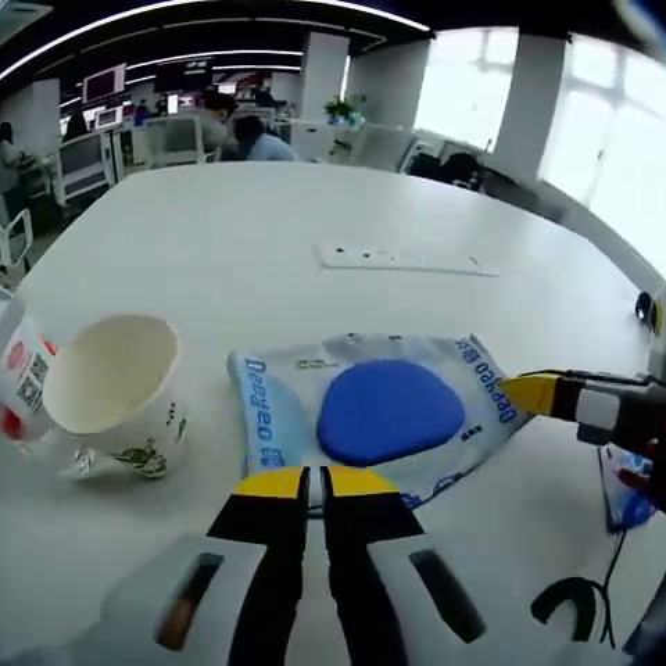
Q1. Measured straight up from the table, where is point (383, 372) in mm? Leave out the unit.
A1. 16

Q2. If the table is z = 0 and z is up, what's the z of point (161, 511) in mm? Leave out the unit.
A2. 0

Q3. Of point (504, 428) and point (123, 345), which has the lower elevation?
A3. point (504, 428)

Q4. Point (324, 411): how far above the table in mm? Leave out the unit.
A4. 15

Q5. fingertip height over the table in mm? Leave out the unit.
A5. 53

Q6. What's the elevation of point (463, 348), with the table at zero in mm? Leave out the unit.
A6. 17

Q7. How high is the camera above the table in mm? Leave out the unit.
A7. 178

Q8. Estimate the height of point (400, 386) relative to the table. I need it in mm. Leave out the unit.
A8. 15

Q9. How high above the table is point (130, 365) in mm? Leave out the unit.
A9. 56

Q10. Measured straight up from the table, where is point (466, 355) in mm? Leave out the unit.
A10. 16

